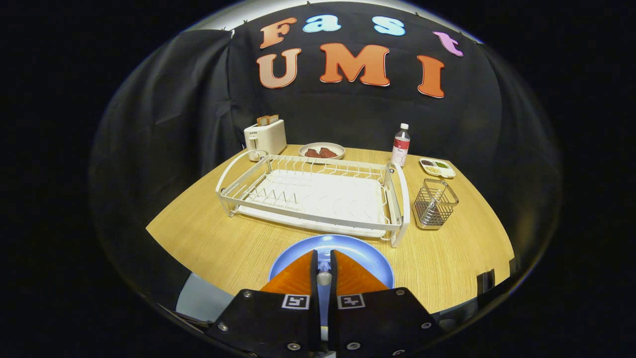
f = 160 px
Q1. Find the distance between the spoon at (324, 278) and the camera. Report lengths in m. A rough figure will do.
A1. Around 0.10 meters

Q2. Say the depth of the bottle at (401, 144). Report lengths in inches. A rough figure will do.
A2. Around 20 inches

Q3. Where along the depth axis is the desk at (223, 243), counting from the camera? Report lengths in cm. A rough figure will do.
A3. Around 27 centimeters

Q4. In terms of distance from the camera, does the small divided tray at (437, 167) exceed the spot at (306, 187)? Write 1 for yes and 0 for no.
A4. 1

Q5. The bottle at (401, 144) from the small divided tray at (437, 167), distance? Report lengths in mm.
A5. Around 206 millimeters

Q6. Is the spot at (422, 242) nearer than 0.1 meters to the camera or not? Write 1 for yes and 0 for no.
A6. 0

